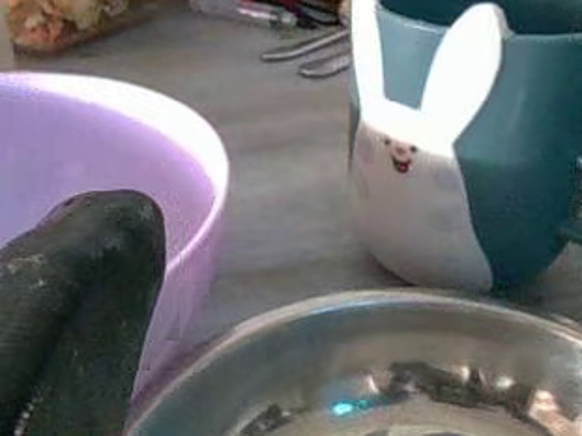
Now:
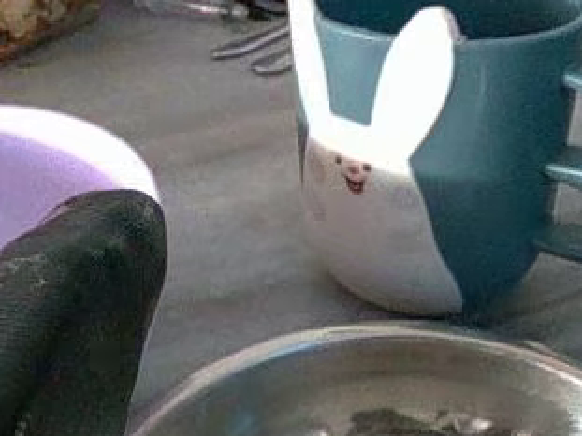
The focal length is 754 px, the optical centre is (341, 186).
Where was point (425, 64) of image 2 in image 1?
[474, 55]
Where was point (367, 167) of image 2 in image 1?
[413, 149]
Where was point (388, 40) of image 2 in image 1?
[441, 31]
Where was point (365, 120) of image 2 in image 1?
[415, 104]
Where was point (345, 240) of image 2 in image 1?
[386, 218]
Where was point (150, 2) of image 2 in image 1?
[205, 5]
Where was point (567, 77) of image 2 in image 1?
out of view
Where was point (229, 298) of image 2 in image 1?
[273, 269]
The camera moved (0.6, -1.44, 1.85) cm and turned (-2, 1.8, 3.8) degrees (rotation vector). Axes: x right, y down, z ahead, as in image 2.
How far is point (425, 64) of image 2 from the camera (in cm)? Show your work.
Same point in image 1: (474, 55)
Lens distortion: small
Corrected for the turn = (474, 55) rotated by (2, -1.8, -3.8) degrees = (441, 21)
Disparity in y = 21 - 64 = -43 px
Pixels from centre = 21 - 186 = -165 px
Depth = (focal length * move down - pixels from centre * move ahead) / disparity = (754 * (-1.44) - (-165) * 1.85) / (-43) = (-1085.76 - (-305.25)) / (-43) = -780.51 / (-43) = 18.2 cm
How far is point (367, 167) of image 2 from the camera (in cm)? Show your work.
Same point in image 1: (413, 149)
Lens distortion: small
Corrected for the turn = (413, 149) rotated by (2, -1.8, -3.8) degrees = (386, 119)
Disparity in y = 119 - 167 = -48 px
Pixels from centre = 119 - 186 = -67 px
Depth = (focal length * move down - pixels from centre * move ahead) / disparity = (754 * (-1.44) - (-67) * 1.85) / (-48) = (-1085.76 - (-123.95)) / (-48) = -961.81 / (-48) = 20.0 cm
